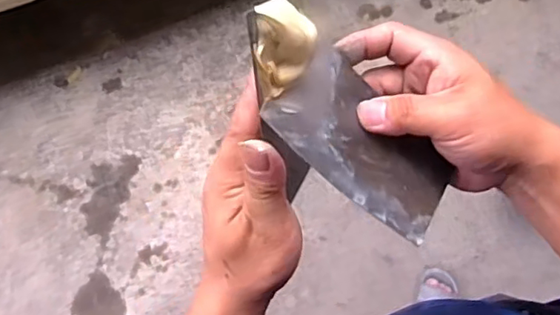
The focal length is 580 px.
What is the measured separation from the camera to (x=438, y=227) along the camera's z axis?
1.406 metres

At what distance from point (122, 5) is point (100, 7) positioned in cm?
5.5

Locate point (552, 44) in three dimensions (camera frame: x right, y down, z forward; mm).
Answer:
(723, -301, 1505)

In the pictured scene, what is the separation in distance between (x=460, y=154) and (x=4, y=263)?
4.486ft

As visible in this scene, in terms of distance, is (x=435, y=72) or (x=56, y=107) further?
(x=56, y=107)

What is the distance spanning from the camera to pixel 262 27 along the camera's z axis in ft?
0.932

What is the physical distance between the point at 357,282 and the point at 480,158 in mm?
1066

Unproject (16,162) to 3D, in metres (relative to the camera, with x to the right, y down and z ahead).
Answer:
(-0.656, 0.013, 1.482)

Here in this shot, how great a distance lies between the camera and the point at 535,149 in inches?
13.16

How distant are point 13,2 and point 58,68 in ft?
0.912

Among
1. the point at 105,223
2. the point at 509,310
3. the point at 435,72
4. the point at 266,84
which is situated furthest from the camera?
the point at 105,223

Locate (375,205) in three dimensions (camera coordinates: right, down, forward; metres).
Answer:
(0.056, 0.028, 0.334)

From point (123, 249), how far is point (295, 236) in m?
1.187

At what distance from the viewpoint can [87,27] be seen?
4.974ft

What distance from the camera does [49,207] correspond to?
145.6 cm

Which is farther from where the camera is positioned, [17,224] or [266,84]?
[17,224]

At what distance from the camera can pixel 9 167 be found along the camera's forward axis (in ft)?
4.862

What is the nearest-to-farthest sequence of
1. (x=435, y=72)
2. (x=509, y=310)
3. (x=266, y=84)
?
(x=266, y=84) → (x=435, y=72) → (x=509, y=310)

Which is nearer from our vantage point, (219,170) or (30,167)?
(219,170)

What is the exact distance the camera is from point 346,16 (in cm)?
152.4

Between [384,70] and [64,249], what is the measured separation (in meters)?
1.256

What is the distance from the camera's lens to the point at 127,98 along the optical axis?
151.7 cm

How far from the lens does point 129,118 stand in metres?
1.502
